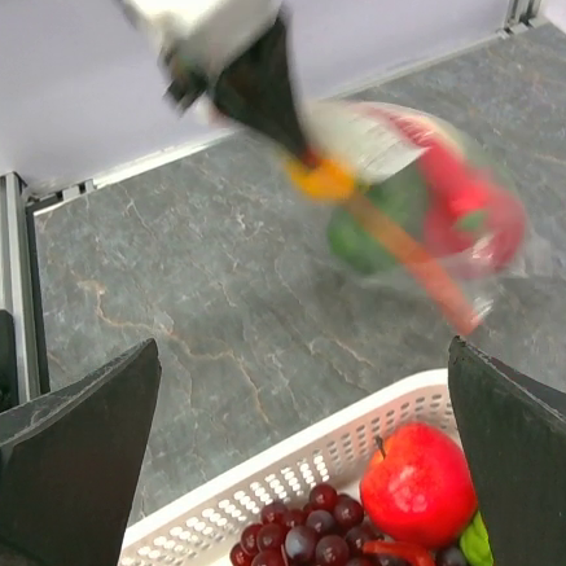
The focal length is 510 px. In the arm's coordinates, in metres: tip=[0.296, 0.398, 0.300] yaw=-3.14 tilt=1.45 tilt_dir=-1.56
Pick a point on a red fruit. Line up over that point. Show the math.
Red fruit: pixel (417, 485)
Going straight down, the gripper lands at: (342, 504)
Error right in the picture ≈ 0.048 m
Error up in the picture ≈ 0.005 m
Picture right, in the arm's axes = (cos(yaw), sin(yaw)) = (cos(-3.14), sin(-3.14)) = (-1.000, -0.002)
Picture up, in the arm's axes = (-sin(yaw), cos(yaw)) = (0.002, -1.000)
Move = error right · picture right + error up · picture up = 0.048 · (-1.000, -0.002) + 0.005 · (0.002, -1.000) = (-0.048, -0.005) m
New position = tip + move = (0.296, 0.398) + (-0.048, -0.005) = (0.248, 0.393) m
Length of the move = √((-0.048)² + (-0.005)²) = 0.048 m
Lined up to begin with (within 0.02 m)? 0.048 ≥ 0.02, so no
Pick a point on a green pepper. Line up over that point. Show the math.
Green pepper: pixel (399, 196)
Going straight down, the gripper lands at: (342, 504)
Error right in the picture ≈ 0.053 m
Error up in the picture ≈ 0.184 m
Picture right, in the arm's axes = (cos(yaw), sin(yaw)) = (cos(-3.14), sin(-3.14)) = (-1.000, -0.002)
Picture up, in the arm's axes = (-sin(yaw), cos(yaw)) = (0.002, -1.000)
Move = error right · picture right + error up · picture up = 0.053 · (-1.000, -0.002) + 0.184 · (0.002, -1.000) = (-0.053, -0.184) m
New position = tip + move = (0.296, 0.398) + (-0.053, -0.184) = (0.243, 0.214) m
Length of the move = √((-0.053)² + (-0.184)²) = 0.191 m
Lined up to begin with (within 0.02 m)? 0.191 ≥ 0.02, so no
